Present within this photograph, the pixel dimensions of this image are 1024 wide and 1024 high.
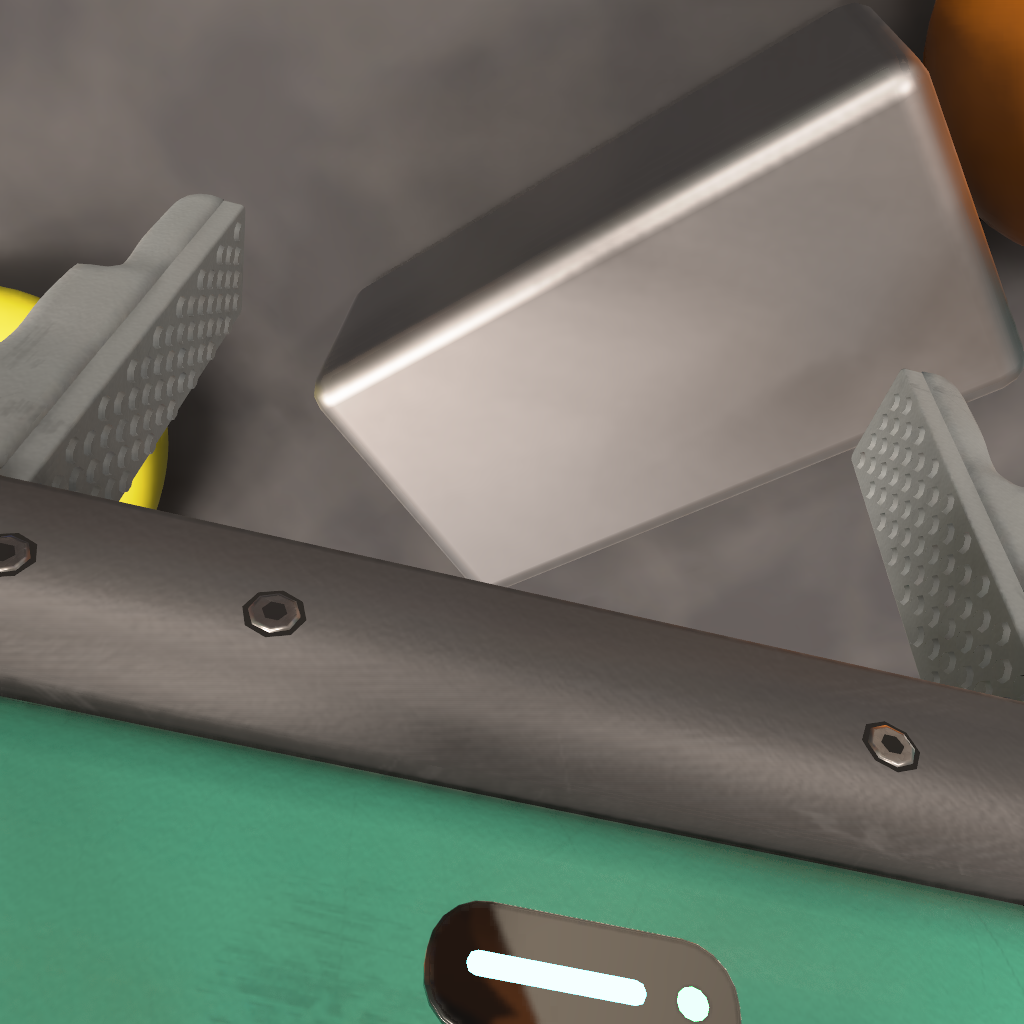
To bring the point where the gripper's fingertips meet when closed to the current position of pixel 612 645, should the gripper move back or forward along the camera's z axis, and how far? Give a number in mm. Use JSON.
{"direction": "back", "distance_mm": 84}

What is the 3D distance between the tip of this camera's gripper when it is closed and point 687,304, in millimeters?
29

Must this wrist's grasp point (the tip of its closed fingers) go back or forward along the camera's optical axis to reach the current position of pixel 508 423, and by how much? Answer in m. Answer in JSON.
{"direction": "forward", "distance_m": 0.035}

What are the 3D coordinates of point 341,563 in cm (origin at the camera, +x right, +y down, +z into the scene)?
(-1.4, 0.4, 7.8)

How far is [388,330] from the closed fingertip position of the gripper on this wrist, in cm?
4.8

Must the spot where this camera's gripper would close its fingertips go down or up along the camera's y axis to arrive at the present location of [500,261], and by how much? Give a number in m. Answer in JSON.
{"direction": "up", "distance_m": 0.020}

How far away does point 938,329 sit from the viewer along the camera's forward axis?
17.5 centimetres

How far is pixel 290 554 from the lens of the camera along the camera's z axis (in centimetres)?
7.8

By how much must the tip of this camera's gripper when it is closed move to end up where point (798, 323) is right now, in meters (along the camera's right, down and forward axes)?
(0.044, -0.006, 0.015)

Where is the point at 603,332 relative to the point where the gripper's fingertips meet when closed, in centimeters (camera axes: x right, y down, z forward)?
(0.8, -0.5, 2.0)

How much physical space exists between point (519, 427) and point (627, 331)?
31 millimetres

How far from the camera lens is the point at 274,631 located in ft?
0.234

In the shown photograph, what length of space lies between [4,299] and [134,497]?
0.053 meters

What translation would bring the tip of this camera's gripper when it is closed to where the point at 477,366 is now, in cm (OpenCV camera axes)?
(-1.6, 0.1, 2.7)

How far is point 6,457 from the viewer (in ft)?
0.318

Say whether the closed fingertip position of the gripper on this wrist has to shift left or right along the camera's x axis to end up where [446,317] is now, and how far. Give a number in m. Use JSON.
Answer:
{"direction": "left", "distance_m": 0.022}

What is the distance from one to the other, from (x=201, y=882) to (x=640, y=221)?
0.141 meters

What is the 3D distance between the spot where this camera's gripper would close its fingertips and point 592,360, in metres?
0.025

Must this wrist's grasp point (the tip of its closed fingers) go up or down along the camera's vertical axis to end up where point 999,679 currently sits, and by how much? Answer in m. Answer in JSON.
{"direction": "down", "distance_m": 0.050}

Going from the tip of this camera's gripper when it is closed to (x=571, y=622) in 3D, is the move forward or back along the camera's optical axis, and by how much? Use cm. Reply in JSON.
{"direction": "back", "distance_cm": 8.3}
